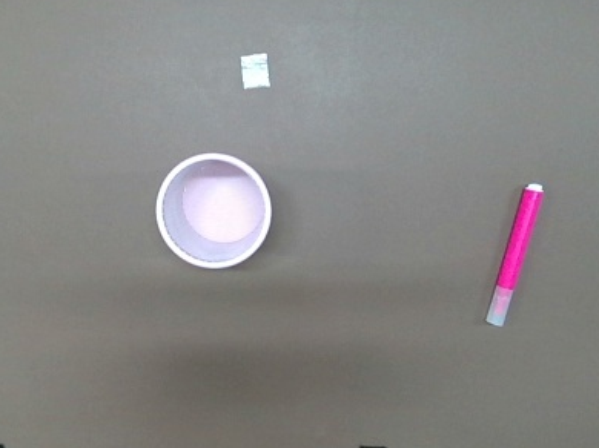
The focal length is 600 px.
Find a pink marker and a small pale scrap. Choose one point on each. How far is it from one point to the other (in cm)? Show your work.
Pink marker: pixel (521, 232), depth ≈ 52.3 cm
Small pale scrap: pixel (252, 63), depth ≈ 53.2 cm
Gap in the image plane ≈ 28.1 cm
Depth gap = 53.2 - 52.3 = 0.9 cm
Total distance = √(gap in the image plane² + depth gap²) = √(28.1² + 0.9²) = 28.1 cm
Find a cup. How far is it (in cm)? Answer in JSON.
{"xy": [214, 201], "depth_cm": 53.0}
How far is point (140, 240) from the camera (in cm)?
56.6
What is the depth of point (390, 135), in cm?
53.0
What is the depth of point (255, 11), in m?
0.525
